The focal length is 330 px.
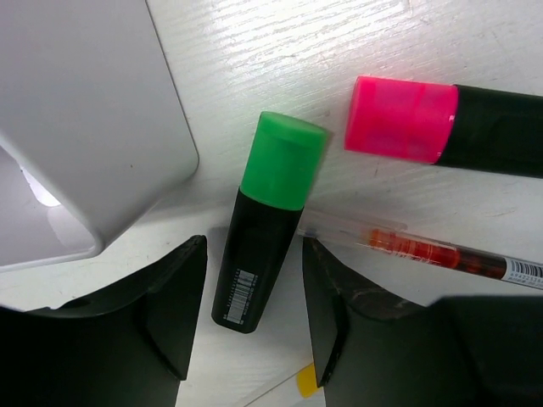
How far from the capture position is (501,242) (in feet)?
0.443

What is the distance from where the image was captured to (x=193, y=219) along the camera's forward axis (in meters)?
0.157

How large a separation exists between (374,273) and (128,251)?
0.122 m

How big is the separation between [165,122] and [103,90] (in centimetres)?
3.3

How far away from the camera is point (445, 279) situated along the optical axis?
0.477 feet

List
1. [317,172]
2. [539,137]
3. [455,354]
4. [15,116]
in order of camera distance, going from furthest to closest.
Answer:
1. [317,172]
2. [539,137]
3. [15,116]
4. [455,354]

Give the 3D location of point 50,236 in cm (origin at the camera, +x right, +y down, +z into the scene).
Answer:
(-9.5, 1.3, 14.6)

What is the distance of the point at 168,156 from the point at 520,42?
0.409 feet

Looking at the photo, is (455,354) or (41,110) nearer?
(455,354)

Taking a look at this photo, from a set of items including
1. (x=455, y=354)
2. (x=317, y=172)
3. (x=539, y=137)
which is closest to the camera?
(x=455, y=354)

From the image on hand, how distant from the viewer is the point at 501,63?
113 mm

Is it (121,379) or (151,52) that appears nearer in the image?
(121,379)

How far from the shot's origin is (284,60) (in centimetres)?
12.5

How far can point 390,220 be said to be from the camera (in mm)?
140

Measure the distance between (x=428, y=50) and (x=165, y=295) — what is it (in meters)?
0.118

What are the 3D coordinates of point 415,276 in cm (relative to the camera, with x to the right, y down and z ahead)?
(6.7, 3.1, 14.7)

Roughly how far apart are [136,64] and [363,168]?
0.299ft

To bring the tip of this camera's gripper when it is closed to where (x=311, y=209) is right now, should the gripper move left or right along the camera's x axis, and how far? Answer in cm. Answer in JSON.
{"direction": "right", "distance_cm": 2.6}

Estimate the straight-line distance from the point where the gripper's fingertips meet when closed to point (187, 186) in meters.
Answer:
0.039

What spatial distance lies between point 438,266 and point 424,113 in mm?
71

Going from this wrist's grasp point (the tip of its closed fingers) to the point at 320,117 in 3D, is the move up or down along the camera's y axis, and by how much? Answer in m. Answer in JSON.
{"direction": "up", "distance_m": 0.052}

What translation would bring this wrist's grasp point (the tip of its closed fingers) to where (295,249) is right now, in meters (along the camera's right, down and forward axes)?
(0.019, 0.003, 0.004)

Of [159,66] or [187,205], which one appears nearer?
[159,66]

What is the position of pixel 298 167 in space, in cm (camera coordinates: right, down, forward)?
(1.2, -1.4, 12.0)

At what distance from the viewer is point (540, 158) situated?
0.109m

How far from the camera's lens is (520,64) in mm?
112

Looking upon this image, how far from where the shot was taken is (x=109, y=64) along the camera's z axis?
93mm
